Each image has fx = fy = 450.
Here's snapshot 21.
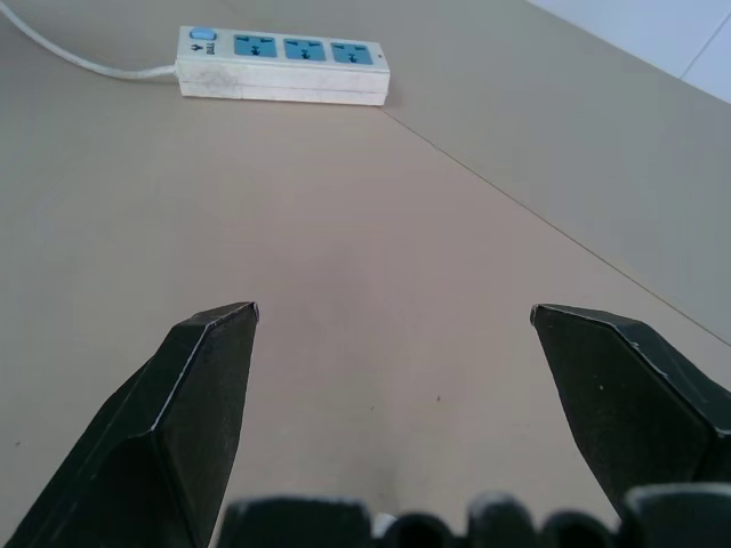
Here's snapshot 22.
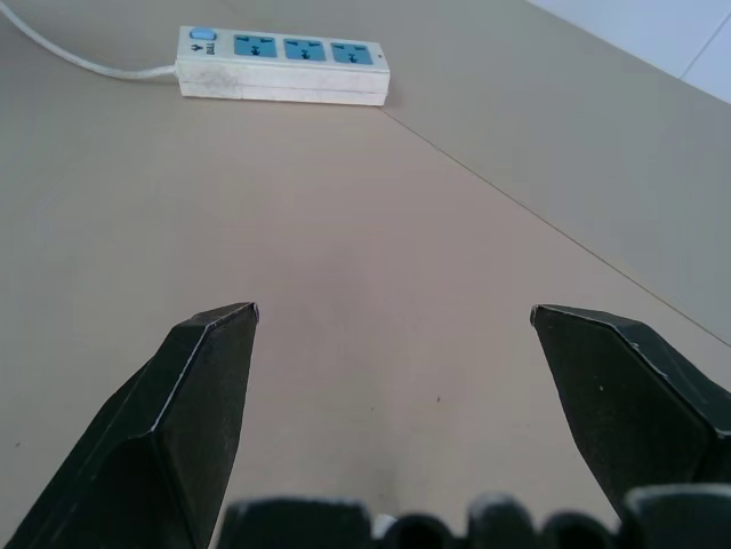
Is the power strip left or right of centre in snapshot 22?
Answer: left
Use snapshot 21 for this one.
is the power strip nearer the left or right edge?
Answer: left
